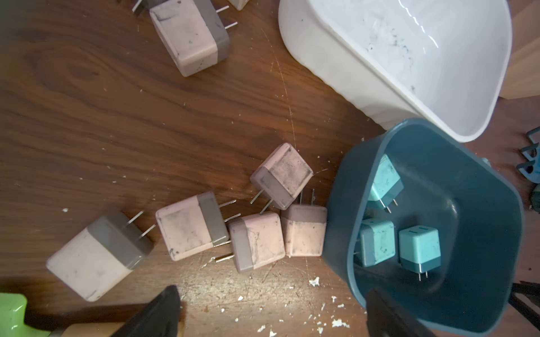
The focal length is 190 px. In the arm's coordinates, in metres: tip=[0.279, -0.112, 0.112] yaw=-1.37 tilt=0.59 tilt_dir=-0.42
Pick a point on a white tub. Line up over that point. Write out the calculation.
White tub: pixel (411, 57)
Where the gripper would land: (241, 243)
Gap right in the picture ≈ 0.223 m
Gap up in the picture ≈ 0.195 m
Picture right, in the arm's axes = (cos(yaw), sin(yaw)) = (cos(-1.37), sin(-1.37)) = (0.199, -0.980)
Picture up, in the arm's axes = (-sin(yaw), cos(yaw)) = (0.980, 0.199)
Move = gap right · picture right + gap up · picture up = 0.223 · (0.199, -0.980) + 0.195 · (0.980, 0.199) = (0.235, -0.180) m
New position = tip + move = (0.279, -0.112) + (0.235, -0.180) = (0.514, -0.292) m
Length of the move = √(0.235² + (-0.180)²) = 0.296 m
Lined up to begin with (within 0.02 m)? 0.296 ≥ 0.02, so no
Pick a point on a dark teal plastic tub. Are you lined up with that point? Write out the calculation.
Dark teal plastic tub: pixel (456, 197)
Where the gripper would land: (241, 243)
Gap right in the picture ≈ 0.301 m
Gap up in the picture ≈ 0.025 m
Picture right, in the arm's axes = (cos(yaw), sin(yaw)) = (cos(-1.37), sin(-1.37)) = (0.199, -0.980)
Picture up, in the arm's axes = (-sin(yaw), cos(yaw)) = (0.980, 0.199)
Move = gap right · picture right + gap up · picture up = 0.301 · (0.199, -0.980) + 0.025 · (0.980, 0.199) = (0.084, -0.290) m
New position = tip + move = (0.279, -0.112) + (0.084, -0.290) = (0.363, -0.402) m
Length of the move = √(0.084² + (-0.290)²) = 0.302 m
Lined up (within 0.02 m)? 0.302 ≥ 0.02, so no
